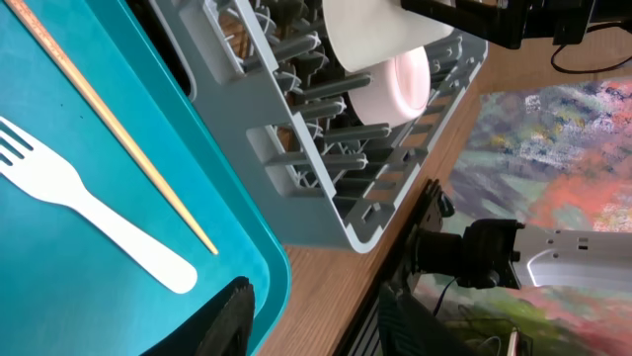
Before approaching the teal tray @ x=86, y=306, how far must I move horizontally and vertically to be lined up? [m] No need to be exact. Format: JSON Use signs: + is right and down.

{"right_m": -0.15, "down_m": 0.09}

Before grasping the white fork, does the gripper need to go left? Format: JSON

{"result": true}

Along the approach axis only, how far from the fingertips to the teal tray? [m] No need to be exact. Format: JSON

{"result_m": 0.07}

